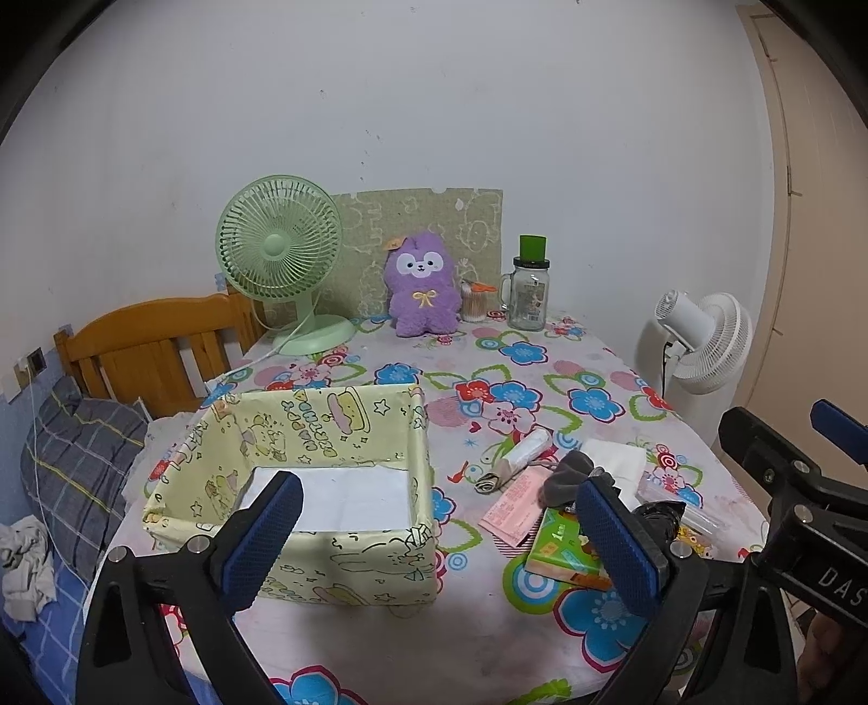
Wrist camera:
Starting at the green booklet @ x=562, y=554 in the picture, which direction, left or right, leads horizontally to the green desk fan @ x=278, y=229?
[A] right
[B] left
[B] left
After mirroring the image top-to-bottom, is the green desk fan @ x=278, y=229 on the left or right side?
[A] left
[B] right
[A] left
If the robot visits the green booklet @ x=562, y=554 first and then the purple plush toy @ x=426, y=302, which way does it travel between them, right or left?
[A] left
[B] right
[A] left
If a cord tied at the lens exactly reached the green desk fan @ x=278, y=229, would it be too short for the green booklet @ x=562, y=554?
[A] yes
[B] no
[B] no
